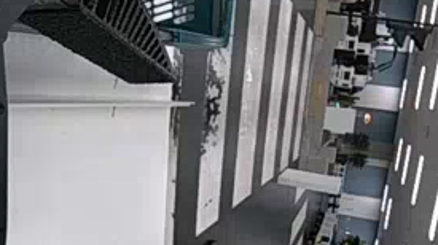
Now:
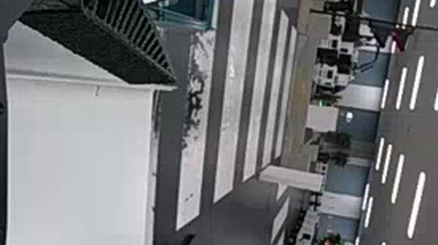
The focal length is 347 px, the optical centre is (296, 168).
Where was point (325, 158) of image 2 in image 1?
[343, 159]
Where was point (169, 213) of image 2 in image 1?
[189, 220]
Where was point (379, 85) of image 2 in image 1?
[398, 85]
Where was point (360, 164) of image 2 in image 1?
[379, 165]
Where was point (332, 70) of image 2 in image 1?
[349, 71]
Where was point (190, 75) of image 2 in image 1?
[208, 81]
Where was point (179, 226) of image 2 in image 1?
[198, 232]
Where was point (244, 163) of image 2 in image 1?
[262, 167]
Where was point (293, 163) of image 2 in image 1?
[311, 165]
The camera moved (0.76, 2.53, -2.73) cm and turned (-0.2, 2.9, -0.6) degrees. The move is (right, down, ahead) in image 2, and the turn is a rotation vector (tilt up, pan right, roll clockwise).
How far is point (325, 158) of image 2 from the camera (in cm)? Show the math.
In image 1: (343, 159)
Lens distortion: small
Without the rotation = (343, 159) rotated by (0.2, -2.9, 0.6) degrees = (325, 158)
Disparity in x = 325 − 325 = 0 px, too small to triangulate
Depth ≈ 1422.7 cm
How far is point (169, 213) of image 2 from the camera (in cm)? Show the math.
In image 1: (189, 220)
Lens distortion: small
Without the rotation = (189, 220) rotated by (0.2, -2.9, 0.6) degrees = (169, 218)
Disparity in y = 218 − 213 = 5 px, too small to triangulate
Depth ≈ 241.4 cm
